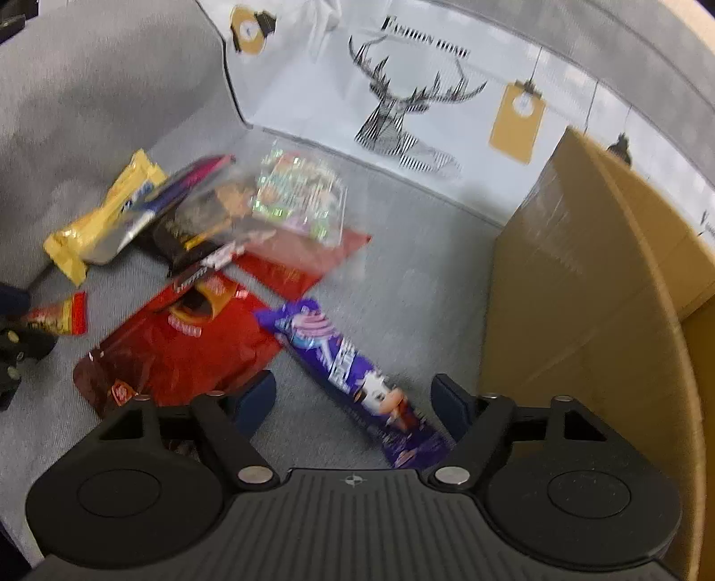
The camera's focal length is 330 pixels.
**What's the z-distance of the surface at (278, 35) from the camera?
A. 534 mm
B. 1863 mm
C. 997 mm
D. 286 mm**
D.

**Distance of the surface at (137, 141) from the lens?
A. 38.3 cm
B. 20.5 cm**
B.

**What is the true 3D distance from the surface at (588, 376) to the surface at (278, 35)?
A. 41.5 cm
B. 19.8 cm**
A.

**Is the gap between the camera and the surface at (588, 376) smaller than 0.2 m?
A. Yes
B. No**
A.

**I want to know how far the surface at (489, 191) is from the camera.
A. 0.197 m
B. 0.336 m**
B.

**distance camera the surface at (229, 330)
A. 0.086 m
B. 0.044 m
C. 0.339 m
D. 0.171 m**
D.

